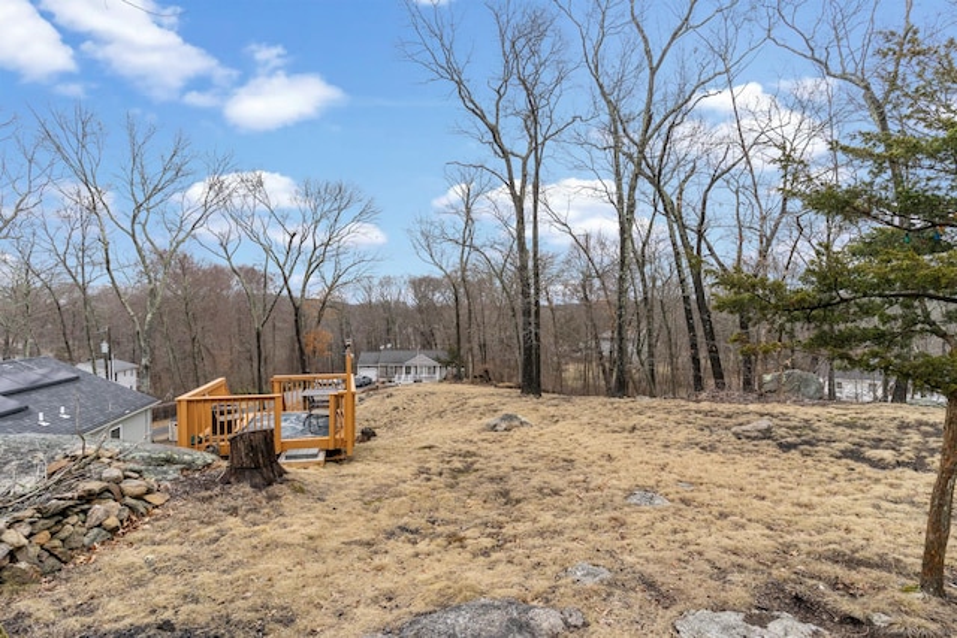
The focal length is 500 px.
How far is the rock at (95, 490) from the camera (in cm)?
450.0
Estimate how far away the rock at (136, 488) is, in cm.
480.3
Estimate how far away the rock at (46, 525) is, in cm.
404.3
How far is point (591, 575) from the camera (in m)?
3.56
